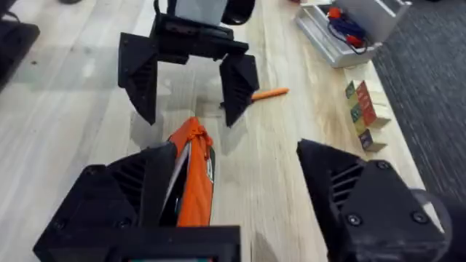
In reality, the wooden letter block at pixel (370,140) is 0.036m wide.
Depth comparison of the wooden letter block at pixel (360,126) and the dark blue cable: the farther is the dark blue cable.
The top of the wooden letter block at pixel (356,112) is 0.023m above the table.
